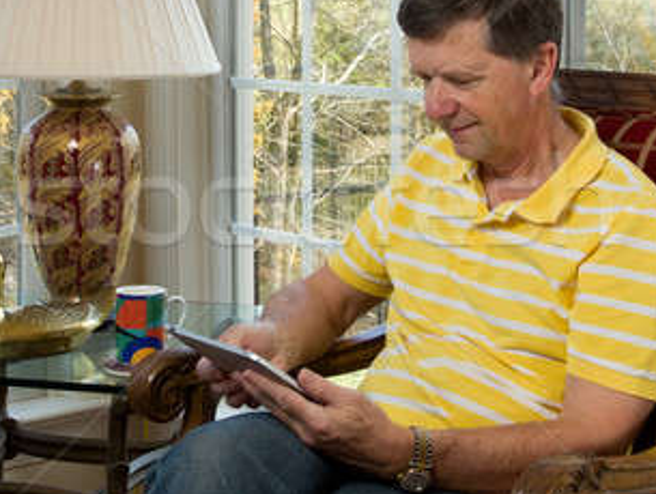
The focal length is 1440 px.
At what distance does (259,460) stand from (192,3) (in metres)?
1.21

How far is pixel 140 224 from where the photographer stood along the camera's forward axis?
11.4ft

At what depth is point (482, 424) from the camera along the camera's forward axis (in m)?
1.95

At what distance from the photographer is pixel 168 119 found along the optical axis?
3360 millimetres

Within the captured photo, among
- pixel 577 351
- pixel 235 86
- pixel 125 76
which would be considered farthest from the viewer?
pixel 235 86

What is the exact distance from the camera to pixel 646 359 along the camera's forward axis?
183 centimetres

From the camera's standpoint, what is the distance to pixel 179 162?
3.37m

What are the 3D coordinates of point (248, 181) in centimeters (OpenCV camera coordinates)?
(-19, -15, 335)

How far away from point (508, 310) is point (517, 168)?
216 mm

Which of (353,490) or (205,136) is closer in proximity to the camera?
(353,490)

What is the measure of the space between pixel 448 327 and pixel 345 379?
1.12 meters

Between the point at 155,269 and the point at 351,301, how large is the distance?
1.25 meters

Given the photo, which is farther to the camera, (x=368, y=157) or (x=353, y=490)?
(x=368, y=157)

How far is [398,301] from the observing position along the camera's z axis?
2.16 metres

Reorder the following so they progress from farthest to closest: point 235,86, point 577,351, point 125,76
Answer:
point 235,86 → point 125,76 → point 577,351

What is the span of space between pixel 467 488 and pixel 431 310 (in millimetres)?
331

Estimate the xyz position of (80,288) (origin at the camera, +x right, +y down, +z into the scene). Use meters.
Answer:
(-0.48, 0.08, 2.76)

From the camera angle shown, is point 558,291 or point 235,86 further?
point 235,86

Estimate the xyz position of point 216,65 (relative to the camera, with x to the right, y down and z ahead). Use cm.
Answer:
(-22, -35, 276)

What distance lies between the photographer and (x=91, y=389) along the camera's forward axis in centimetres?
247

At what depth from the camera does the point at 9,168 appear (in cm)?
336

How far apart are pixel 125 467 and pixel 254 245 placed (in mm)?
804

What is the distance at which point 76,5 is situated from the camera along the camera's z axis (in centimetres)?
257
